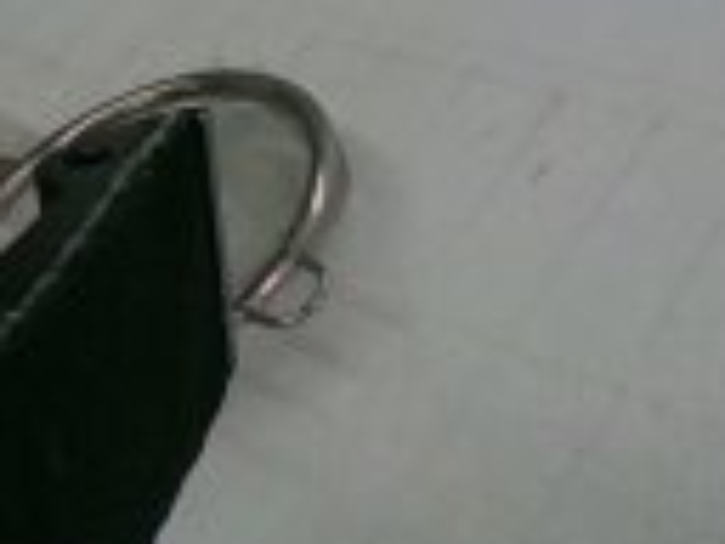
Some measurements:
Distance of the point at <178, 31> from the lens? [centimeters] 26.1cm.
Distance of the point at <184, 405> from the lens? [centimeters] 9.4cm.
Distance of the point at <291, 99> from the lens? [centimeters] 21.7cm.
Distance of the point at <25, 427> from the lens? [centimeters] 7.5cm.
